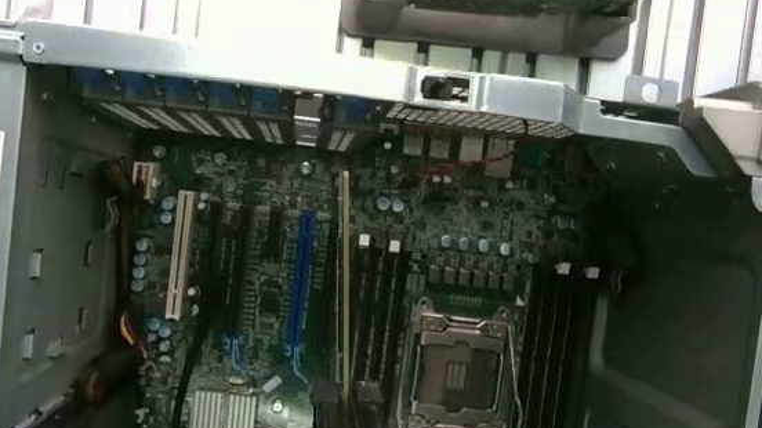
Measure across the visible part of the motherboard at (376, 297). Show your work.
True size ≈ 27.7 cm
Edge pixels: (131, 301), (532, 296)
Size in pixels = sqrt((532 - 131)^2 + (301 - 296)^2) = 401 px
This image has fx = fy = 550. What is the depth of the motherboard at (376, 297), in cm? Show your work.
Depth = focal length * true size / size in pixels = 550 * 27.7 / 401 = 38.0 cm
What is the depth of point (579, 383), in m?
0.382
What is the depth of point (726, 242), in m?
0.270
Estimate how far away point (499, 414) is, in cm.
38.0
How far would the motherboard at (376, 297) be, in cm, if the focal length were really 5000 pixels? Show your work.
Depth = focal length * true size / size in pixels = 5000 * 27.7 / 401 = 345.4 cm
